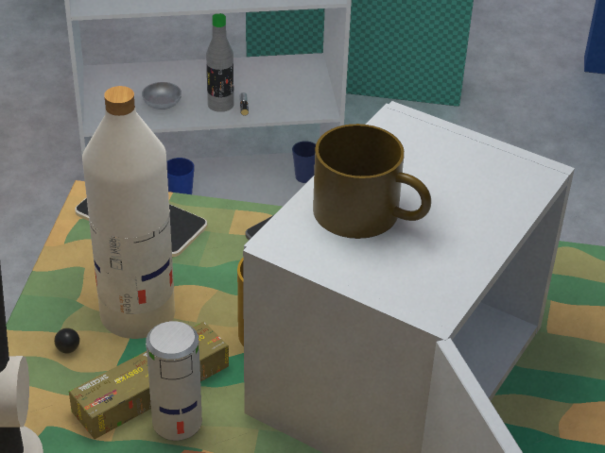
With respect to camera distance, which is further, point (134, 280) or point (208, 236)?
point (208, 236)

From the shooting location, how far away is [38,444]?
4.219 ft

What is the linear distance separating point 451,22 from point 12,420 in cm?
227.5

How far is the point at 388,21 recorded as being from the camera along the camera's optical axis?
3.278m

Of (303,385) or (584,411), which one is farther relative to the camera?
(584,411)

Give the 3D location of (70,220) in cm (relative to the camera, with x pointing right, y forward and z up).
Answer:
(-29.5, 160.3, 0.8)

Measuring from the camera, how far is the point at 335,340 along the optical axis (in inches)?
47.80

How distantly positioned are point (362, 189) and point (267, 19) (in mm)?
2211

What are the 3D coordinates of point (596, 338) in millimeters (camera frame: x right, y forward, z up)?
(343, 1469, -131)

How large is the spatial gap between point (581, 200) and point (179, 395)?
203.1 centimetres

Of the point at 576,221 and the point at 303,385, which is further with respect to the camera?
the point at 576,221

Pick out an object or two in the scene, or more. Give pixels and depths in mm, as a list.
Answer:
- bottle (129, 220): 1332 mm
- box (131, 386): 1348 mm

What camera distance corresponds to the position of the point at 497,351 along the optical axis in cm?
143.0

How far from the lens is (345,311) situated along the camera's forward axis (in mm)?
1182

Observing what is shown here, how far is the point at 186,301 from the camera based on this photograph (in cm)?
149.8

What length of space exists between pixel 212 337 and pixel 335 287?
27.1cm

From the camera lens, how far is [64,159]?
10.501ft

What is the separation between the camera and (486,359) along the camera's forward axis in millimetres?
1421
